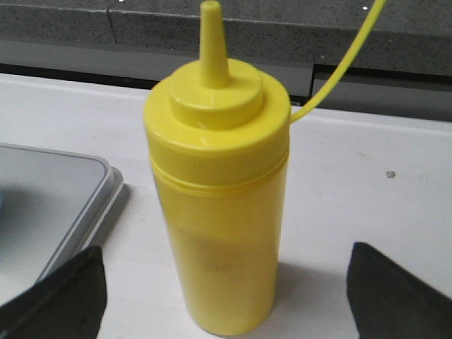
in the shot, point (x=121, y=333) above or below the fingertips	below
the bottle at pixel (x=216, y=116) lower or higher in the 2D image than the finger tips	higher
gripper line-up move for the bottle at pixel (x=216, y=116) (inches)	0.3 to the left; 1.7 up
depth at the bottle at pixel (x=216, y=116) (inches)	5.2
